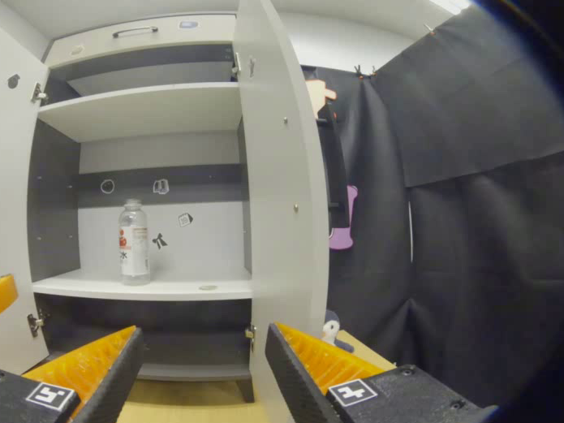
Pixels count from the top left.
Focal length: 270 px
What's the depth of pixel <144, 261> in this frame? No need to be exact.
48 cm
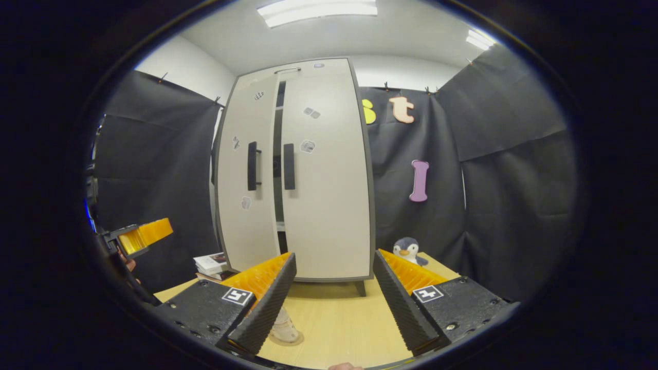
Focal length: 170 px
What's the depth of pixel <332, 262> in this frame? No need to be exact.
46 cm
